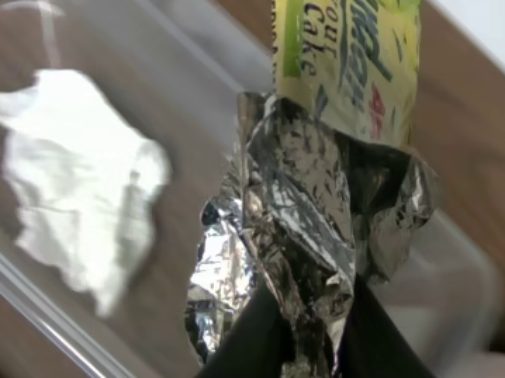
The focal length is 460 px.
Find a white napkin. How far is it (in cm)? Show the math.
Location: (86, 170)
Opposite edges: (24, 226), (124, 122)
Apparent span = √((124 - 24)² + (226 - 122)²) = 144 px
Real span ≈ 7.2 cm
Distance = focal length × real span / apparent span = 460 × 7.2 / 144 = 23.0 cm
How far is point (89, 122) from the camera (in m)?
0.246
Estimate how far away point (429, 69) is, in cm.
38.8
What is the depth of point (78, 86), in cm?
25.3
